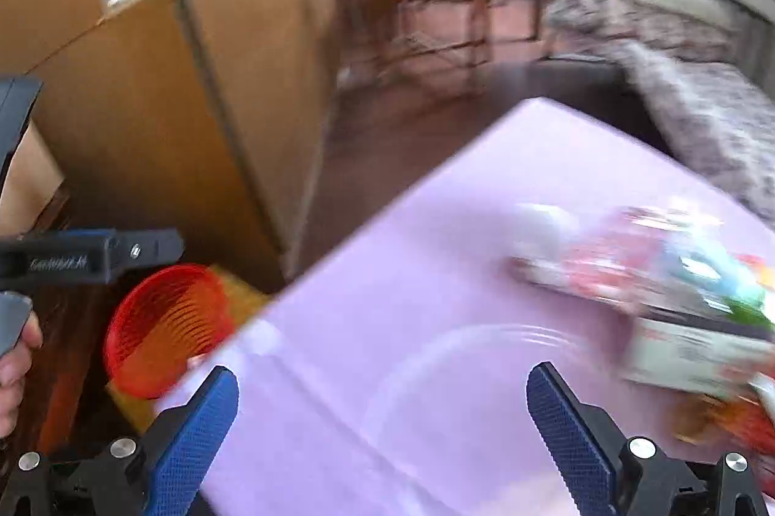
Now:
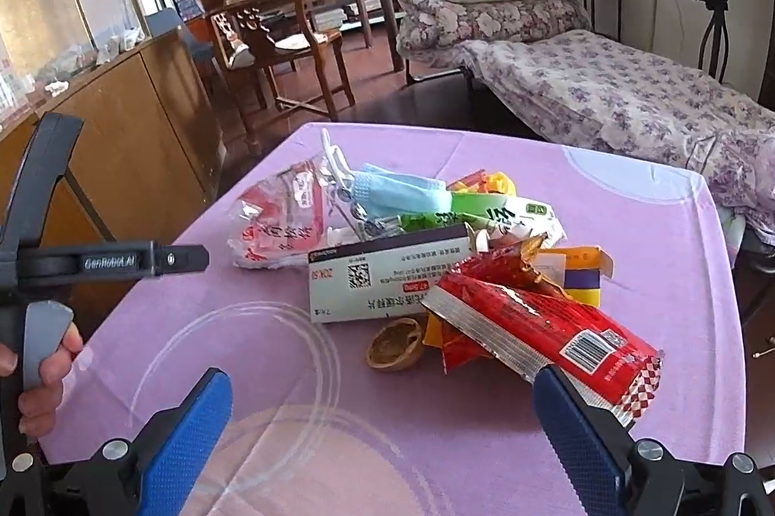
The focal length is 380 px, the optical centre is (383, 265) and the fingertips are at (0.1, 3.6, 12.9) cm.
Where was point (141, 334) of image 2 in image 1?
[363, 321]
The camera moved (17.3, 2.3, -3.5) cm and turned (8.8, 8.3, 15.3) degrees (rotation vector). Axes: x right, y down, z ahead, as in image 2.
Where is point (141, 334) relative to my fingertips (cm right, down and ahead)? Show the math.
Same point in image 1: (363, 321)
Lens distortion: too large to triangulate
Depth by eye: about 26.5 cm
Right of the camera: about -20.1 cm
Down from the camera: about 5.8 cm
From the fingertips = (right, down, depth) - fingertips = (-20.1, 5.8, 26.5) - (0.1, 3.6, 12.9) = (-20.2, 2.2, 13.6) cm
Between the fingers? no
